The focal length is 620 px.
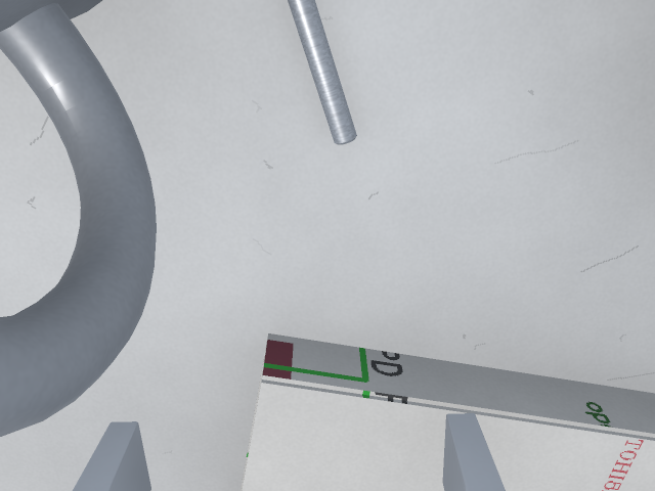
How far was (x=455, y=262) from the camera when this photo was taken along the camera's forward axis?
0.13 metres

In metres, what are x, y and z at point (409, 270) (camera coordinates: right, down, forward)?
(0.017, 0.005, 0.128)

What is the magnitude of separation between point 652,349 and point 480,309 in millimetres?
41

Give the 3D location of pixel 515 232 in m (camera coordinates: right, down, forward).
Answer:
(0.038, -0.003, 0.124)

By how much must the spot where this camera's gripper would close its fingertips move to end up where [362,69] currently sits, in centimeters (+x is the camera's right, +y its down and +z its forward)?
(1.3, -7.2, -0.8)

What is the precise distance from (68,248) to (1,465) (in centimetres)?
6.3

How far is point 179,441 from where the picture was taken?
14.6 cm

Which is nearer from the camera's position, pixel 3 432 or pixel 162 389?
pixel 3 432

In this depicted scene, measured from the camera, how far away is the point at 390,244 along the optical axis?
0.12m

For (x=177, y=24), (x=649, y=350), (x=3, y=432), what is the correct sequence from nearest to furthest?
(x=3, y=432) < (x=177, y=24) < (x=649, y=350)

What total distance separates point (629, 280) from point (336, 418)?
0.222 feet

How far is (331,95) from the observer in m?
0.11

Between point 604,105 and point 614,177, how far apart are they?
0.048 ft

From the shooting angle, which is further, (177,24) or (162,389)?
(162,389)

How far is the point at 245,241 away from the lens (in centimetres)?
12.5

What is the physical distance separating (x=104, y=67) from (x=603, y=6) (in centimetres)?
8.8

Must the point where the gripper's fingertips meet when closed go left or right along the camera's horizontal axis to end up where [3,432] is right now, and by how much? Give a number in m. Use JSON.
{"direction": "left", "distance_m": 0.019}

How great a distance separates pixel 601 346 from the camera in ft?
0.45

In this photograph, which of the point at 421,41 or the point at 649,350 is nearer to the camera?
the point at 421,41

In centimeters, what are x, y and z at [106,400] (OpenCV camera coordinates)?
(-5.0, 3.5, 14.0)

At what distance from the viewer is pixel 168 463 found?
0.15 metres

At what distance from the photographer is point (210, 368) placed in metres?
0.14

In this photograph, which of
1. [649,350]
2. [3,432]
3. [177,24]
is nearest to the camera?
[3,432]

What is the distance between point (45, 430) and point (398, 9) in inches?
4.75

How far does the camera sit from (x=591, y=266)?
0.419 feet

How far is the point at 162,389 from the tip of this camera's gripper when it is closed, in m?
0.04
